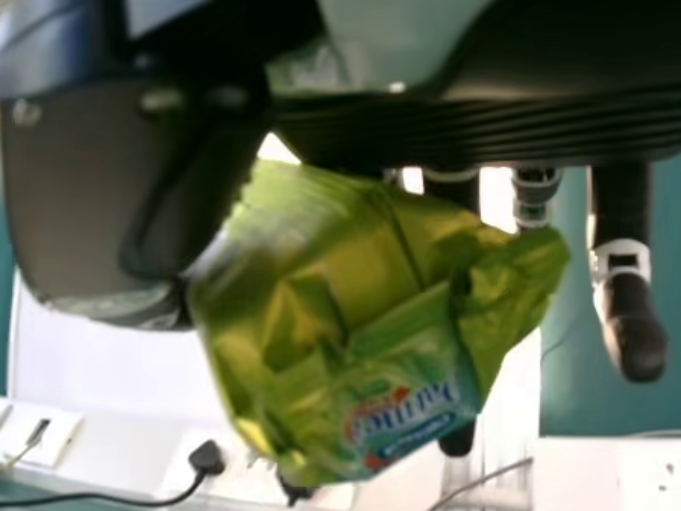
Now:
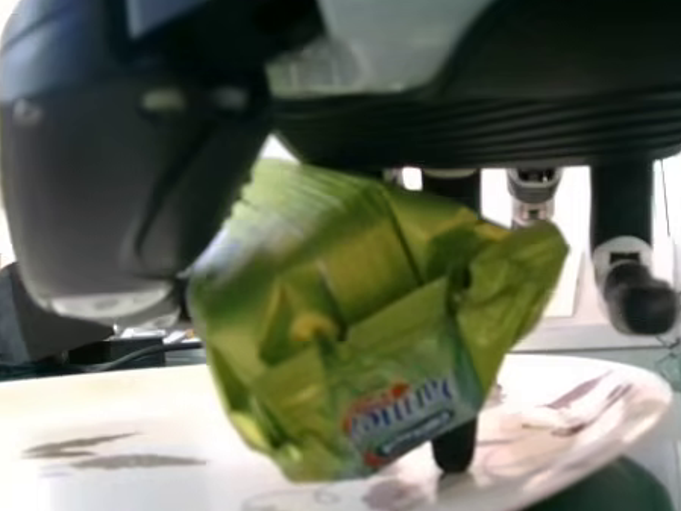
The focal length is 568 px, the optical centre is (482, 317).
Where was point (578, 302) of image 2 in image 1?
[358, 500]
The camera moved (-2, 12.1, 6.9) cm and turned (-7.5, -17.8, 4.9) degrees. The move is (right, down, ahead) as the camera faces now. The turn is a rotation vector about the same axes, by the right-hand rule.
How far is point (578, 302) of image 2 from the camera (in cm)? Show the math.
Match in image 1: (358, 500)
Lens distortion: too large to triangulate
Estimated depth ~ 48.7 cm
